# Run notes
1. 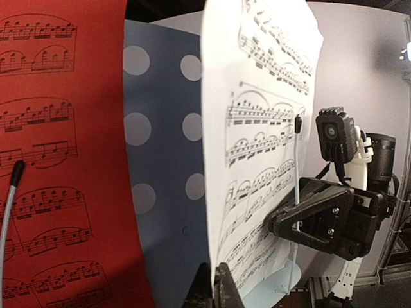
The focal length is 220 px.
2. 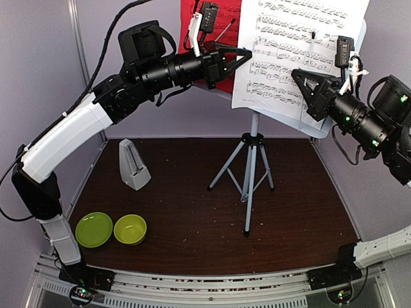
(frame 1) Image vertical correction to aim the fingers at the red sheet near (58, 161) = up
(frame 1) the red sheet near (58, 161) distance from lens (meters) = 0.092
